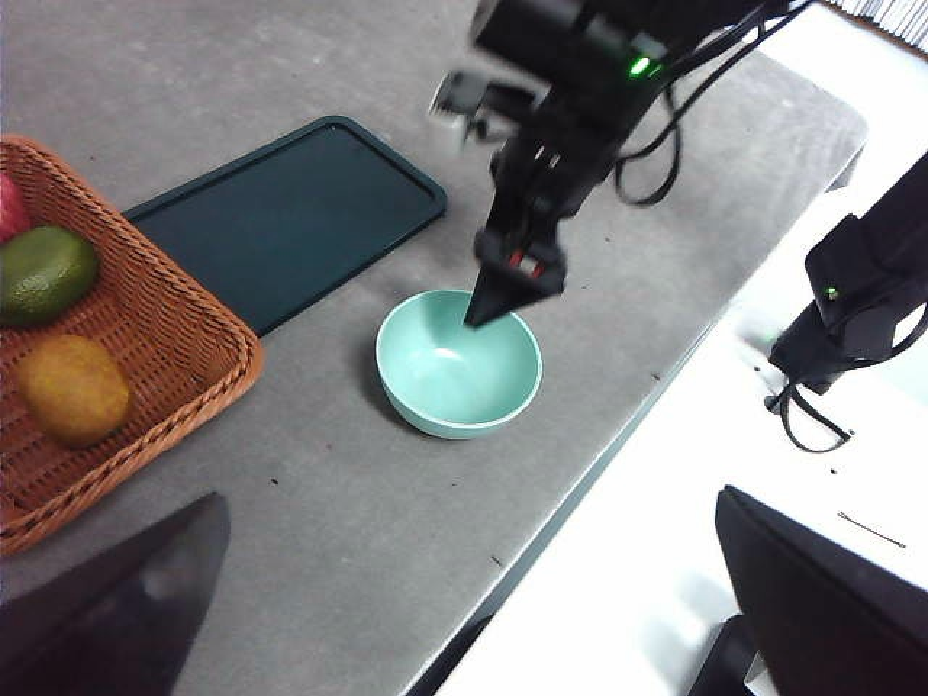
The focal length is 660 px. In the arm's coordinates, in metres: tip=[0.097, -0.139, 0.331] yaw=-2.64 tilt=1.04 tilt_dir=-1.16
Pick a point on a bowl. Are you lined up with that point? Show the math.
Bowl: pixel (457, 364)
Going straight down, the gripper lands: below the picture
Offset right in the picture ≈ 0.031 m
Offset up in the picture ≈ 0.258 m
Picture right, in the arm's axes = (cos(yaw), sin(yaw)) = (cos(-2.64), sin(-2.64)) = (-0.877, -0.481)
Picture up, in the arm's axes = (-sin(yaw), cos(yaw)) = (0.481, -0.877)
Move = offset right × picture right + offset up × picture up = 0.031 × (-0.877, -0.481) + 0.258 × (0.481, -0.877) = (0.097, -0.241) m
Target = tip + move = (0.097, -0.139) + (0.097, -0.241) = (0.194, -0.380) m
Distance to move = √(0.097² + (-0.241)²) = 0.260 m
Lined up (within 0.02 m)? 0.260 ≥ 0.02, so no
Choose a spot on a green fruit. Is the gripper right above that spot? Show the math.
Green fruit: pixel (44, 273)
Going straight down, the gripper lands: below the picture
Offset right in the picture ≈ -0.250 m
Offset up in the picture ≈ 0.256 m
Picture right, in the arm's axes = (cos(yaw), sin(yaw)) = (cos(-2.64), sin(-2.64)) = (-0.877, -0.481)
Picture up, in the arm's axes = (-sin(yaw), cos(yaw)) = (0.481, -0.877)
Move = offset right × picture right + offset up × picture up = -0.250 × (-0.877, -0.481) + 0.256 × (0.481, -0.877) = (0.342, -0.104) m
Target = tip + move = (0.097, -0.139) + (0.342, -0.104) = (0.439, -0.243) m
Distance to move = √(0.342² + (-0.104)²) = 0.357 m
Lined up (within 0.02 m)? 0.357 ≥ 0.02, so no
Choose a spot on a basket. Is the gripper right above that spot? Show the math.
Basket: pixel (161, 364)
Going straight down, the gripper lands: below the picture
Offset right in the picture ≈ -0.180 m
Offset up in the picture ≈ 0.227 m
Picture right, in the arm's axes = (cos(yaw), sin(yaw)) = (cos(-2.64), sin(-2.64)) = (-0.877, -0.481)
Picture up, in the arm's axes = (-sin(yaw), cos(yaw)) = (0.481, -0.877)
Move = offset right × picture right + offset up × picture up = -0.180 × (-0.877, -0.481) + 0.227 × (0.481, -0.877) = (0.267, -0.112) m
Target = tip + move = (0.097, -0.139) + (0.267, -0.112) = (0.364, -0.251) m
Distance to move = √(0.267² + (-0.112)²) = 0.290 m
Lined up (within 0.02 m)? 0.290 ≥ 0.02, so no
